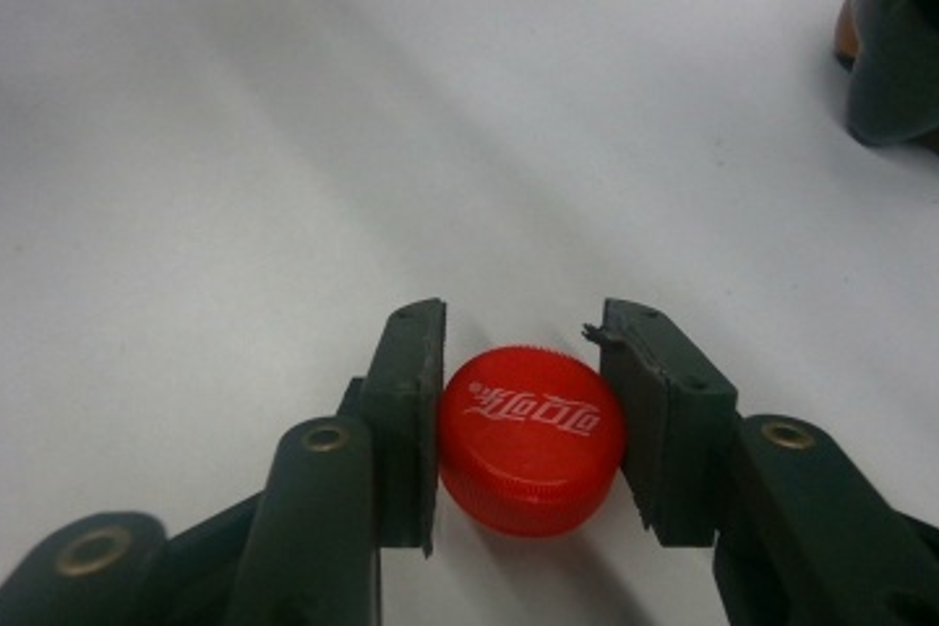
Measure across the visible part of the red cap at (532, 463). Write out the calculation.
Physical size ~ 2.5 cm
Edge pixels: (532, 348), (532, 536)
Apparent size = 536 - 348 = 188 px
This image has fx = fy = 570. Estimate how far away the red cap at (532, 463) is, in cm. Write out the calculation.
Distance = focal length * physical size / apparent size = 570 * 2.5 / 188 = 7.6 cm
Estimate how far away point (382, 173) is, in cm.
13.8
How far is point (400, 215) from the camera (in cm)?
13.3
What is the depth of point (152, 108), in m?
0.152
